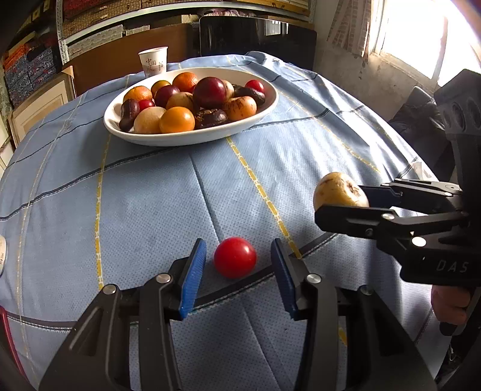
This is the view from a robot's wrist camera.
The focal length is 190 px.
camera range to the red tomato: 11.0 cm
estimated width of the red tomato: 2.8 cm
distance camera to the tabletop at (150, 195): 15.9 cm
